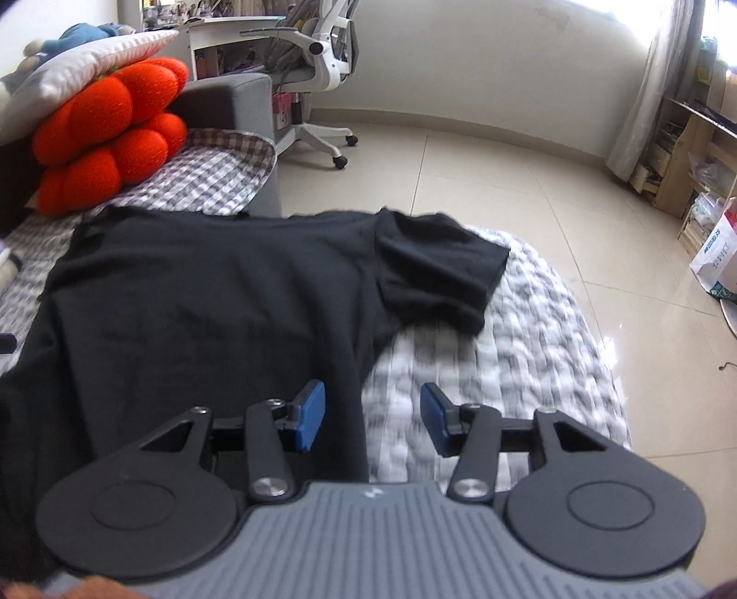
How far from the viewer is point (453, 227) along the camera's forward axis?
14.06 inches

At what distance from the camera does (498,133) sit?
1854mm

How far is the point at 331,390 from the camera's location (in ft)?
0.703

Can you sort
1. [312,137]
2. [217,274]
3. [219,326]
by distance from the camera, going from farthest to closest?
[312,137]
[217,274]
[219,326]

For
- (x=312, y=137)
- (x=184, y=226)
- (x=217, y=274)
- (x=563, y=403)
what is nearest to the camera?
(x=563, y=403)

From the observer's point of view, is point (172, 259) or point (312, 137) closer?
point (172, 259)

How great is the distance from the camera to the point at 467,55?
1562mm

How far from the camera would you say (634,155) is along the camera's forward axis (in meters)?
1.464

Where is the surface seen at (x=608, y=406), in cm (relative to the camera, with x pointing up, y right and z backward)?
(-8.6, 20.3, -23.1)

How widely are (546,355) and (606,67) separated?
2.237 m

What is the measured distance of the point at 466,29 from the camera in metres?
1.443

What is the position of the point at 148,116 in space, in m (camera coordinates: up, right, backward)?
(0.367, -0.431, -0.485)

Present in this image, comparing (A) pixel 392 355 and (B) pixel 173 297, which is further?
(B) pixel 173 297

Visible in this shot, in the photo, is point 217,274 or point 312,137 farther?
point 312,137

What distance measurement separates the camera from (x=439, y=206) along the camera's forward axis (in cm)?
123.5

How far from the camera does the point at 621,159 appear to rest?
1.546 meters

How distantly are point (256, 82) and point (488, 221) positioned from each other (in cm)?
90.4

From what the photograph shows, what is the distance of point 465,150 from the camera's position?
5.567ft

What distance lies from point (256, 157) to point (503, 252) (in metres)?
0.553

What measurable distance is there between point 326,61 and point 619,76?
179.0 centimetres

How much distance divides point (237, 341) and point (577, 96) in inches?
90.19

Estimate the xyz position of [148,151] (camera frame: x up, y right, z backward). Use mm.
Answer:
(286, -413, -490)

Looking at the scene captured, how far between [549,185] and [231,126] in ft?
4.865
